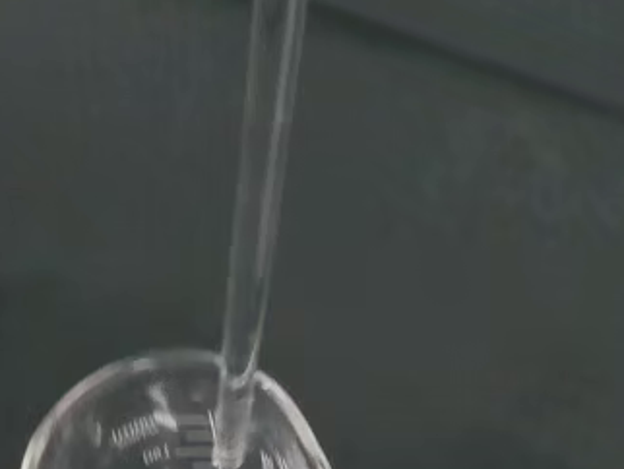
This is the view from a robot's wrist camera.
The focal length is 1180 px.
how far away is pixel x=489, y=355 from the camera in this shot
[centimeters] 39.9 centimeters
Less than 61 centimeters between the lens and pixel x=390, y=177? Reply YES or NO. YES
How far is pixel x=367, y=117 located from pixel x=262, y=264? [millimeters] 83 millimeters
